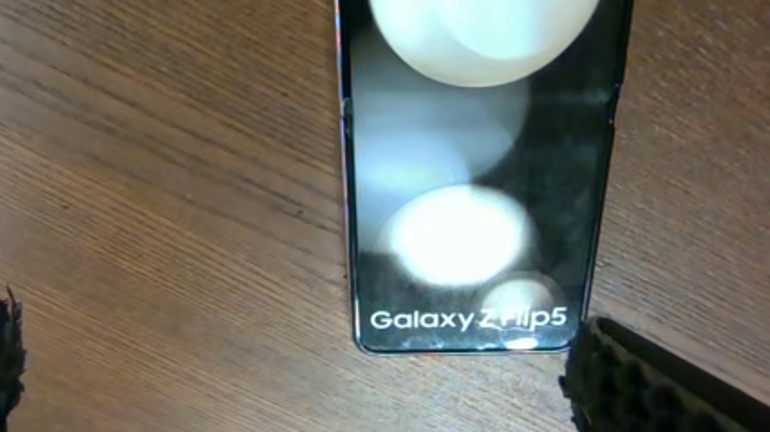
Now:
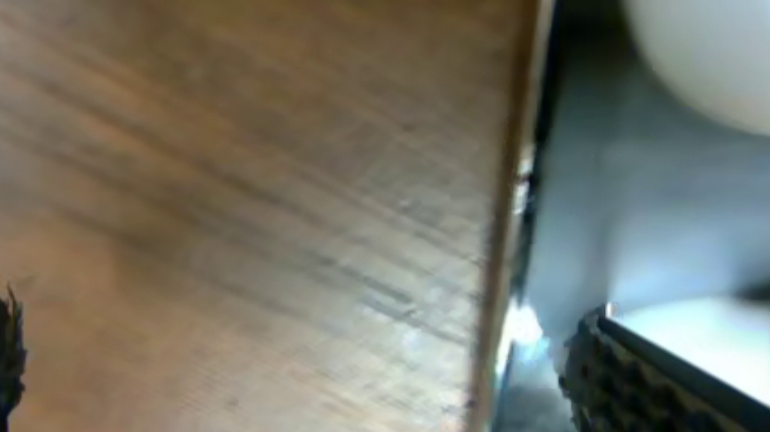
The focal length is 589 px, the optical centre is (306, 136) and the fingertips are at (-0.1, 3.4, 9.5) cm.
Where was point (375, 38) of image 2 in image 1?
[258, 46]
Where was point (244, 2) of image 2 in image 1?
[189, 28]
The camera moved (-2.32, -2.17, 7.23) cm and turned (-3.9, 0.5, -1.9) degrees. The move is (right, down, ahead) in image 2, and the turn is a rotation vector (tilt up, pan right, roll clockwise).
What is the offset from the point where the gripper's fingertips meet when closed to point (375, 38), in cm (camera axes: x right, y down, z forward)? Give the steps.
Same point in image 1: (258, 46)
Lens distortion: small
Without the rotation = (258, 46) rotated by (3.9, -0.5, 1.9) degrees = (256, 3)
Parallax in x = 256 - 375 = -119 px
Pixels from centre = 256 - 306 = -50 px
Depth = (focal length × move right - pixels from centre × move ahead) / parallax = (589 × (-2.32) - (-50) × 7.23) / (-119) = (-1366.48 - (-361.5)) / (-119) = -1004.98 / (-119) = 8.4 cm
Right of the camera = (x - centre x) × depth / focal length = (375 - 306) × 8.4 / 589 = 1.0 cm
Down from the camera = (y - centre y) × depth / focal length = (38 - 136) × 8.4 / 589 = -1.4 cm
From the fingertips = (right, down, depth) - fingertips = (1.0, -1.4, 8.4) - (-0.1, 3.4, 9.5) = (1.1, -4.8, -1.1) cm
Would the fingertips close on that exact spot? no
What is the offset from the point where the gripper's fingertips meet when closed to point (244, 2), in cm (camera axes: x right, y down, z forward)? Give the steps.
Same point in image 1: (189, 28)
Lens distortion: small
Without the rotation = (189, 28) rotated by (3.9, -0.5, 1.9) degrees = (186, -18)
Parallax in x = 186 - 244 = -58 px
Pixels from centre = 186 - 306 = -120 px
Depth = (focal length × move right - pixels from centre × move ahead) / parallax = (589 × (-2.32) - (-120) × 7.23) / (-58) = (-1366.48 - (-867.6)) / (-58) = -498.88 / (-58) = 8.6 cm
Right of the camera = (x - centre x) × depth / focal length = (244 - 306) × 8.6 / 589 = -0.9 cm
Down from the camera = (y - centre y) × depth / focal length = (2 - 136) × 8.6 / 589 = -2.0 cm
From the fingertips = (right, down, depth) - fingertips = (-0.9, -2.0, 8.6) - (-0.1, 3.4, 9.5) = (-0.8, -5.4, -0.9) cm
Would the fingertips close on that exact spot? no
